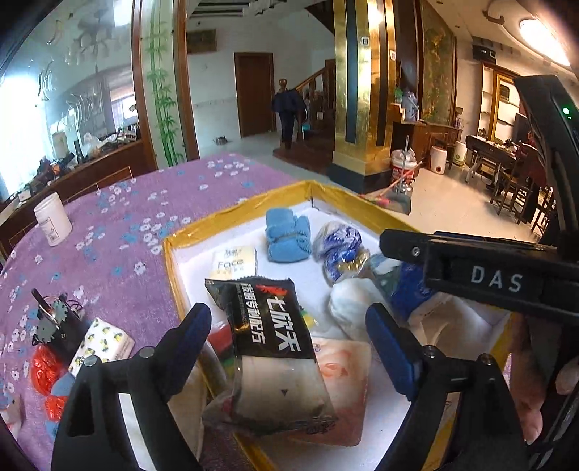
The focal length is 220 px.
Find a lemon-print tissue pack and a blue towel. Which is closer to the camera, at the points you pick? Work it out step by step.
Lemon-print tissue pack: at (111, 344), depth ≈ 13.9 cm
Blue towel: at (288, 233), depth ≈ 23.5 cm
Comparison: 13.9 < 23.5
Closer: lemon-print tissue pack
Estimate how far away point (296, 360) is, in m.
0.10
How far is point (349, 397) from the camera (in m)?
0.11
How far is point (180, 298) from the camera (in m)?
0.17
